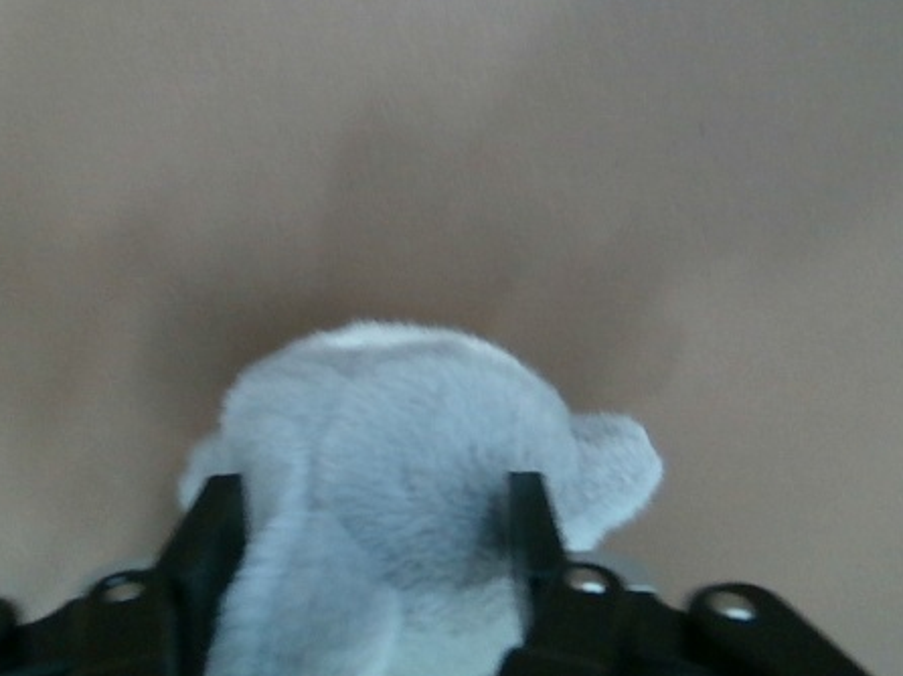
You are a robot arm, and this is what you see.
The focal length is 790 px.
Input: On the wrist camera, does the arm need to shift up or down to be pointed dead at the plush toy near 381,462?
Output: up
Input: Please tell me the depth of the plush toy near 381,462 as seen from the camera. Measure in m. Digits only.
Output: 0.15
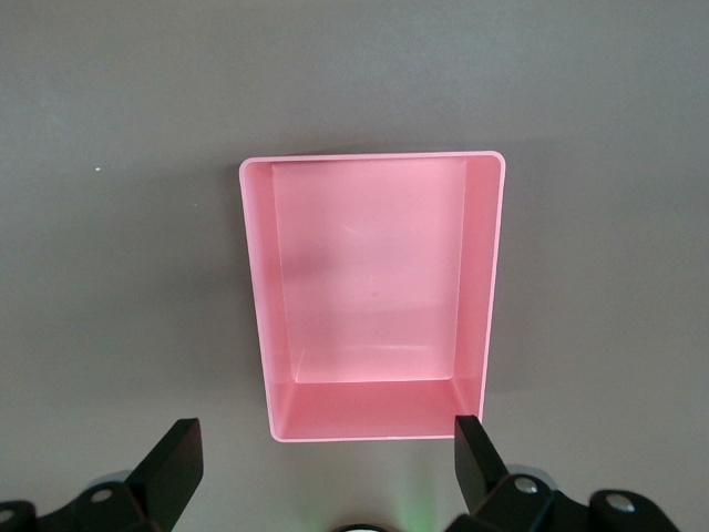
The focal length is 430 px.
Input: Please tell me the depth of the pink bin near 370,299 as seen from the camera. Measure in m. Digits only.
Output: 0.54
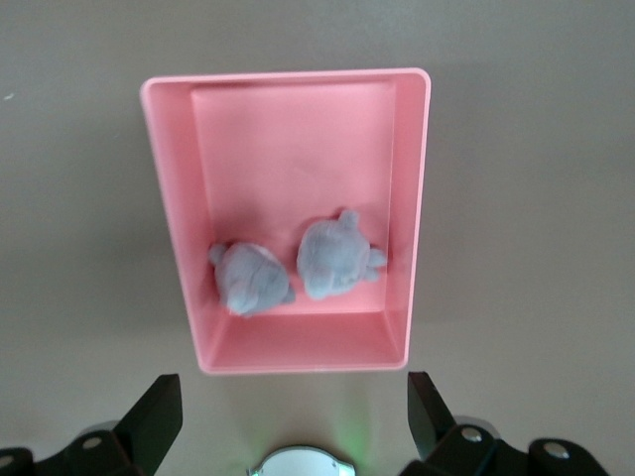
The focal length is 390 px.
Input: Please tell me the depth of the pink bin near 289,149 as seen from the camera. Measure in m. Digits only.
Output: 0.43
